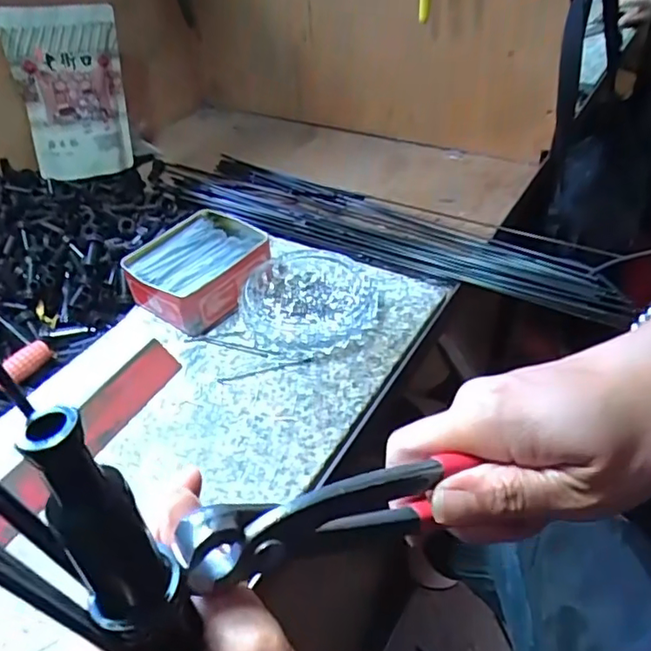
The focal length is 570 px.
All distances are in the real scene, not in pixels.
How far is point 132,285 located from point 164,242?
61 millimetres

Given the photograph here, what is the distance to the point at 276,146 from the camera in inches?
40.83

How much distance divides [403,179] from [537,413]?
0.610m

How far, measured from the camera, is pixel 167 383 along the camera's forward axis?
494mm

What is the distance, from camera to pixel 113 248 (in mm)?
593

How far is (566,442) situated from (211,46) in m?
0.886

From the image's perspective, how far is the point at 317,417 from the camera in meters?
0.460

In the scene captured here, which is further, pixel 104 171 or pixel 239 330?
pixel 104 171

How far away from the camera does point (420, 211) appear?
0.705m

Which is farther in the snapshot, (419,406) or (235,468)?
(419,406)

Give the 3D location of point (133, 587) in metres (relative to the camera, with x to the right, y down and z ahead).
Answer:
(-0.047, 0.065, 0.142)

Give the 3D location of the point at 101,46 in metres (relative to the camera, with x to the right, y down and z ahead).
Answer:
(-0.301, -0.374, 0.753)

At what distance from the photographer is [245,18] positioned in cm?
77.1

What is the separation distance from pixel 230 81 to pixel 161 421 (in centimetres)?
69.4

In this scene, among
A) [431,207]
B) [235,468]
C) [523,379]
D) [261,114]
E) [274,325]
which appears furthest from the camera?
[261,114]

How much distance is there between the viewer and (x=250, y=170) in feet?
2.684

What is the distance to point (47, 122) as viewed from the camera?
0.753 meters

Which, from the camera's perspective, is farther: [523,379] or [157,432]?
[157,432]

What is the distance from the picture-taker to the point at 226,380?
0.495 meters

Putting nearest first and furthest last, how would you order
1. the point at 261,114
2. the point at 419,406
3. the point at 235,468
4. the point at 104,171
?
the point at 235,468
the point at 104,171
the point at 261,114
the point at 419,406

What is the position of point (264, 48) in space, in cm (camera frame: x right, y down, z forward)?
(-8.8, -39.5, 80.6)

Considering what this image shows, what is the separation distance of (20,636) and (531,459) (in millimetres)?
327

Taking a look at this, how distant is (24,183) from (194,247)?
318mm
